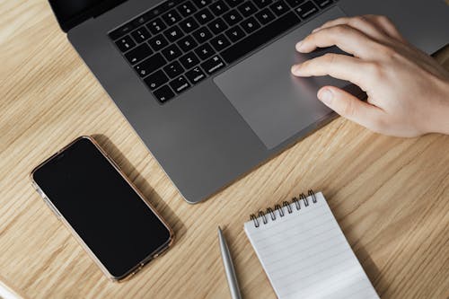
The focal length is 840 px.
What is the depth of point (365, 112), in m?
0.851
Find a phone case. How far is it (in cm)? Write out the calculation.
Position in the image: (74, 233)
Opposite edges: (51, 155), (146, 263)
Apparent size = sqrt((146 - 51)**2 + (263 - 155)**2) = 144 px
Real size ~ 13.8 cm
Distance = focal length * real size / apparent size = 840 * 13.8 / 144 = 80.5 cm
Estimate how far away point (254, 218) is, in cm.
82.7
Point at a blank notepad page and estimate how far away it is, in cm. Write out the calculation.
Position in the image: (307, 254)
Opposite edges: (257, 218), (377, 297)
Apparent size = sqrt((377 - 257)**2 + (297 - 218)**2) = 144 px
Real size ~ 13.9 cm
Distance = focal length * real size / apparent size = 840 * 13.9 / 144 = 81.1 cm
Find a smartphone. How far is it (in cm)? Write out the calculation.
Position in the image: (102, 208)
Opposite edges: (54, 154), (149, 260)
Apparent size = sqrt((149 - 54)**2 + (260 - 154)**2) = 142 px
Real size ~ 14.0 cm
Distance = focal length * real size / apparent size = 840 * 14.0 / 142 = 82.8 cm
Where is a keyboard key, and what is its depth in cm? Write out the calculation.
Position in the image: (259, 37)
Opposite edges: (224, 58), (296, 16)
Apparent size = sqrt((296 - 224)**2 + (58 - 16)**2) = 83 px
Real size ~ 9.1 cm
Distance = focal length * real size / apparent size = 840 * 9.1 / 83 = 92.1 cm
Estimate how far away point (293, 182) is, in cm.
85.3
